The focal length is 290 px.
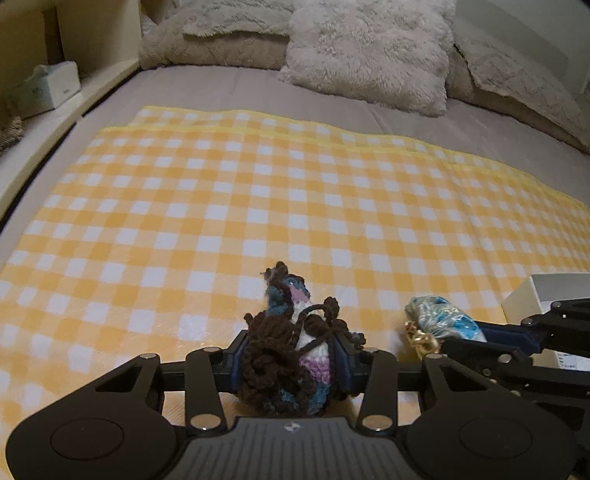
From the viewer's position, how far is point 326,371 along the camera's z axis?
0.122 meters

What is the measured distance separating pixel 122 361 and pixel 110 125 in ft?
1.175

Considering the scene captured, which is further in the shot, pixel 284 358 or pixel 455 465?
pixel 284 358

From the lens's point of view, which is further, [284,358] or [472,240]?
[472,240]

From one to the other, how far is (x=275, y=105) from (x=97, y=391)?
47.7 centimetres

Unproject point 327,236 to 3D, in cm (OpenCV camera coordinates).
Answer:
(3.0, -0.4, 27.1)

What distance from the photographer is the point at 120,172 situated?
0.280m

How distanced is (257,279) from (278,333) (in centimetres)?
9.7

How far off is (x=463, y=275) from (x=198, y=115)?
40.4cm

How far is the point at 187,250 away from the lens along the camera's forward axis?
23.0cm

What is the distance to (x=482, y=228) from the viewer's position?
0.315 m

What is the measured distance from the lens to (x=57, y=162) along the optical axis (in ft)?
0.936

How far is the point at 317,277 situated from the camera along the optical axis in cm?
23.7

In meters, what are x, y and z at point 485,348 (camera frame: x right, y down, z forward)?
(0.099, 0.053, 0.119)

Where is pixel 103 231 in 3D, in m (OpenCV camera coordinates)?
(-0.175, -0.012, 0.224)

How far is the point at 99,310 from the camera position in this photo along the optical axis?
6.90 inches

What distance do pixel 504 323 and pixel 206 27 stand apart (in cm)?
73.2

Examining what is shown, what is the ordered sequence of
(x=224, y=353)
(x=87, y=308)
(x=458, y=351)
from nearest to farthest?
(x=224, y=353), (x=458, y=351), (x=87, y=308)

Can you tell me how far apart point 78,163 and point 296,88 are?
421mm

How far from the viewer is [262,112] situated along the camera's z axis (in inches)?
16.74

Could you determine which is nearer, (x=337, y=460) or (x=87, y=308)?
(x=337, y=460)

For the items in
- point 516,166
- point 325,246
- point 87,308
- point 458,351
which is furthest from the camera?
point 516,166

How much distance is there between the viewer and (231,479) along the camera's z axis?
0.128 ft
